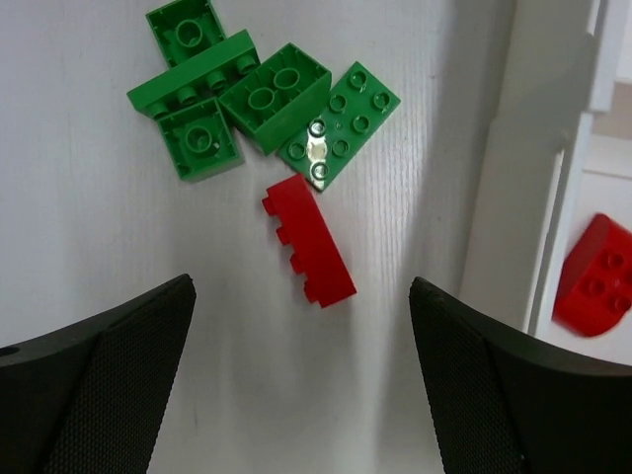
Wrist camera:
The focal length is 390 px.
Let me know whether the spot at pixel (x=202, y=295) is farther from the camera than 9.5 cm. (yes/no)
Yes.
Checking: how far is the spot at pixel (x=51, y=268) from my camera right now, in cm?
21.4
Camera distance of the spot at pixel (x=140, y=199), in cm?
21.1
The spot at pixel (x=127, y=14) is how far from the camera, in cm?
20.4
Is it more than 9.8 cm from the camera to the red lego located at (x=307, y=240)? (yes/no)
Yes.
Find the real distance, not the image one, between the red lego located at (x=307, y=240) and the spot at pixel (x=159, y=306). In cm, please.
8.2
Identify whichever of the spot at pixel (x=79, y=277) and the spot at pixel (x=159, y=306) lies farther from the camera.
spot at pixel (x=79, y=277)
